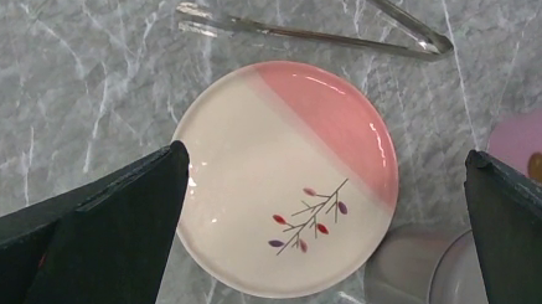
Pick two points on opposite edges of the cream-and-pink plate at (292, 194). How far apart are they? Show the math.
True span ≈ 20.9 cm
Edges: (282, 62), (291, 297)
Span in the image = √((291 − 282)² + (297 − 62)²) = 235 px
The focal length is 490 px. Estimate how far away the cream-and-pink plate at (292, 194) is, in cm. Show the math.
Distance from the camera = focal length × true span ÷ span in the image = 490 × 20.9 ÷ 235 = 43.6 cm
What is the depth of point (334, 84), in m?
0.47
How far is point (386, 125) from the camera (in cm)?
48.6
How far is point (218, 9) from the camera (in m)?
0.47
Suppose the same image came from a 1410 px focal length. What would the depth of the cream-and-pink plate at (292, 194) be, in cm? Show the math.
Distance from the camera = focal length × true span ÷ span in the image = 1410 × 20.9 ÷ 235 = 125.4 cm
